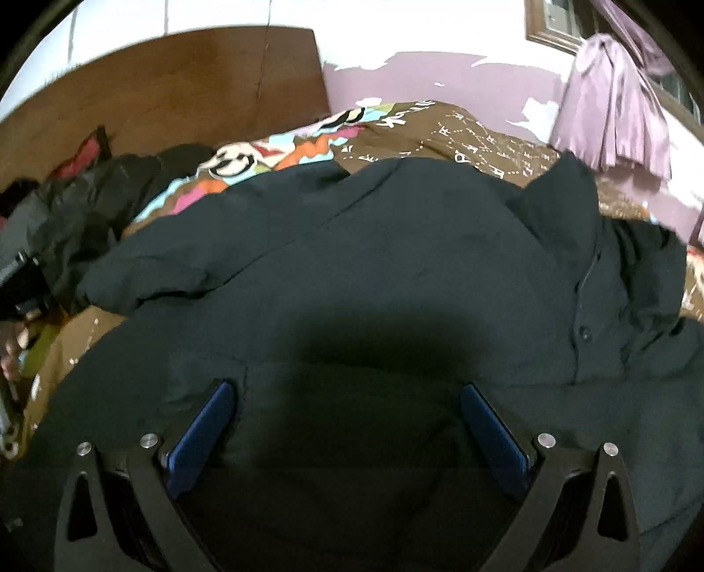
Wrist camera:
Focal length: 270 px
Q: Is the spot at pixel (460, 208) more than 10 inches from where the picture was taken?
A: Nope.
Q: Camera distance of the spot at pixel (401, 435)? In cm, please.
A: 10.3
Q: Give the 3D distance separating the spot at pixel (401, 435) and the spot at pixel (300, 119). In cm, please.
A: 114.2
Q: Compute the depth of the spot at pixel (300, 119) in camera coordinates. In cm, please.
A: 88.5
